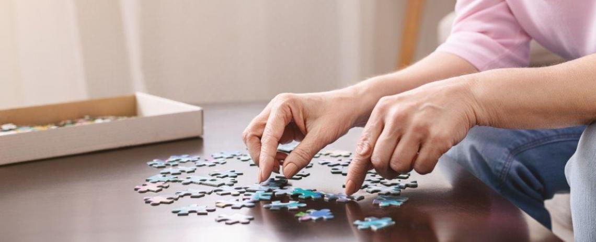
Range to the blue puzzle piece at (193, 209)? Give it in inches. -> That's 45.1 inches.
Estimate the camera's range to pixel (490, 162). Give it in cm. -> The depth is 151.8 centimetres.
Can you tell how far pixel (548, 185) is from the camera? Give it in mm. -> Roughly 1539 millimetres.
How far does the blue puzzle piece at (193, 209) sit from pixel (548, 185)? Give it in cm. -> About 66.3 centimetres.
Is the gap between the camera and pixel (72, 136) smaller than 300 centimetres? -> Yes
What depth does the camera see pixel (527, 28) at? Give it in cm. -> About 161.3 centimetres.
